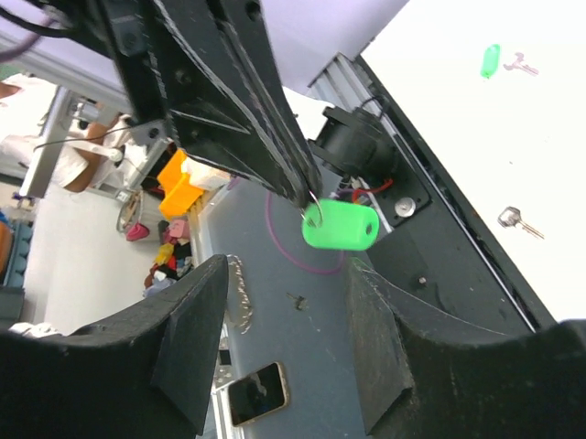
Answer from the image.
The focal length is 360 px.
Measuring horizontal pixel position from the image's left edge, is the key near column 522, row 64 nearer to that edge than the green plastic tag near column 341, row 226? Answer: no
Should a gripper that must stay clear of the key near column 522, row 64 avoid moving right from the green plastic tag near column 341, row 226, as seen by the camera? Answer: yes
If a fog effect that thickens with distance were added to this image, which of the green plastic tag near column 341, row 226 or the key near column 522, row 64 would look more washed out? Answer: the key
